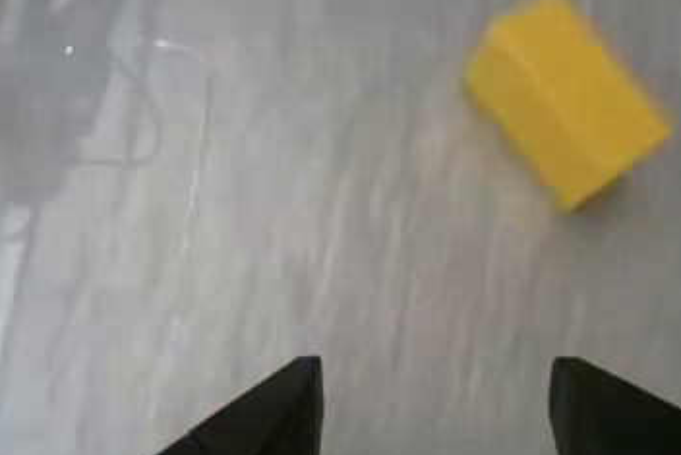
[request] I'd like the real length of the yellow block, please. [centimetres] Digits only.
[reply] 6
